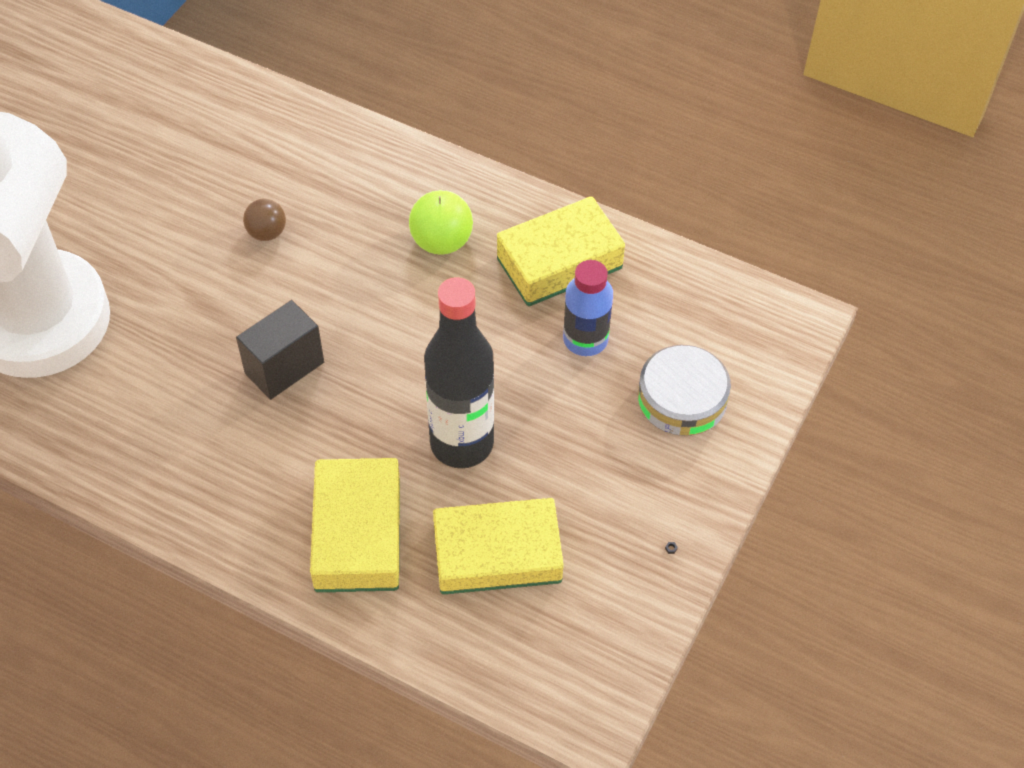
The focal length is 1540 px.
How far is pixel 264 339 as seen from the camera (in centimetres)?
142.0

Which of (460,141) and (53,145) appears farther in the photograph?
(460,141)

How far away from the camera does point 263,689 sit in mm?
2113

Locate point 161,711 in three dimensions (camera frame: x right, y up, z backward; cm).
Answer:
(-47.8, -44.6, -209.4)

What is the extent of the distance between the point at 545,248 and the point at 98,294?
43.5 centimetres

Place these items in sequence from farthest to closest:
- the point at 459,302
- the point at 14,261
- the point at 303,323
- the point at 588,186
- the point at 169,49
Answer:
the point at 588,186 > the point at 169,49 > the point at 303,323 > the point at 14,261 > the point at 459,302

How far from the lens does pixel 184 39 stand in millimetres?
1721

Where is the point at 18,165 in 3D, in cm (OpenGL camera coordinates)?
(-42.4, 18.8, -131.9)

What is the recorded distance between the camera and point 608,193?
2609 millimetres

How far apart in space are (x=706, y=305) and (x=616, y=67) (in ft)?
4.40

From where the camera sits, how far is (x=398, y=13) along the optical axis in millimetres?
2844

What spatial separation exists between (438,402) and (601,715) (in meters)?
0.30

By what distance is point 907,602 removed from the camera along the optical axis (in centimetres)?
219.4

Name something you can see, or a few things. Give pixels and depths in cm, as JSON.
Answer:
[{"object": "ball", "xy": [264, 219], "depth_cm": 153.1}, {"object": "can", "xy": [684, 390], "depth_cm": 142.6}]

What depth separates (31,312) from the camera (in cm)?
143.0

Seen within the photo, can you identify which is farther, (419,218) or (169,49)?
(169,49)

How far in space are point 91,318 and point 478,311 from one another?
0.37m

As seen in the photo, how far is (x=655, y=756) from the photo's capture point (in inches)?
81.32
